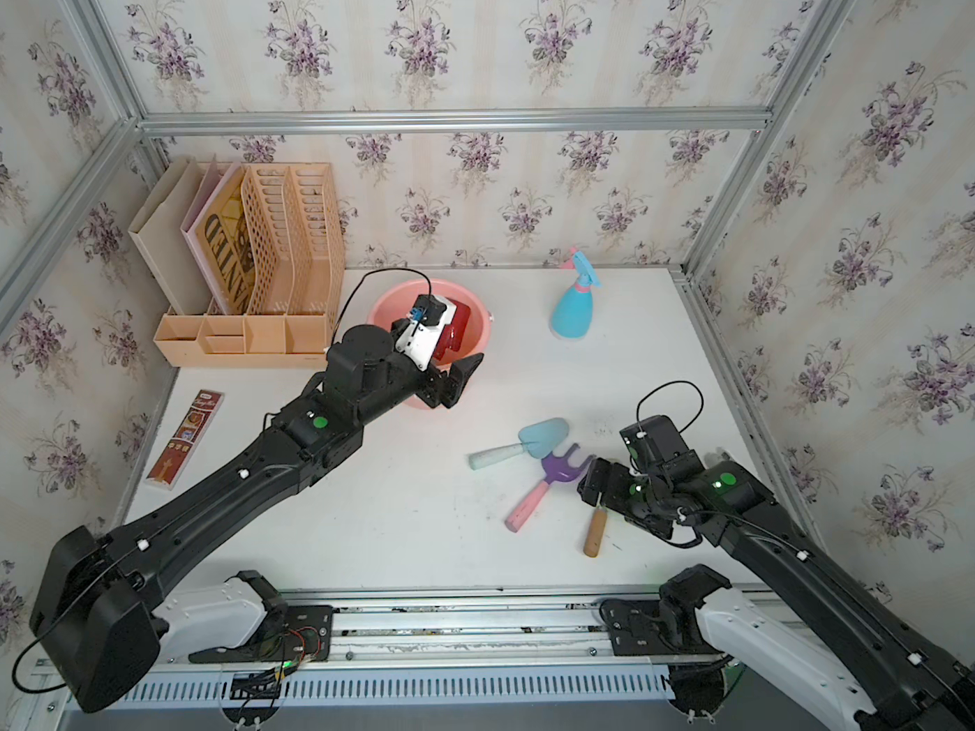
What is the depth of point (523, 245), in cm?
123.2
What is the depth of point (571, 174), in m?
1.10
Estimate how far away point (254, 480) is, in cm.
48.7
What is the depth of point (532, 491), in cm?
88.0
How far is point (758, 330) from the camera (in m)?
1.06
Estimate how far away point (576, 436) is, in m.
0.95
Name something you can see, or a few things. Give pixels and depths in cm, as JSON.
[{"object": "blue pink spray bottle", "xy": [572, 319], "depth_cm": 110.0}, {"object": "red brown flat box", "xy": [197, 417], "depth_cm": 95.8}, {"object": "beige plastic file organizer", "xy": [299, 203], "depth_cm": 110.6}, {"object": "purple rake pink handle", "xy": [554, 468], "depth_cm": 91.0}, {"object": "pink yellow magazine", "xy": [217, 228], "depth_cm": 94.4}]
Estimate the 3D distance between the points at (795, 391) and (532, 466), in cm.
52.4
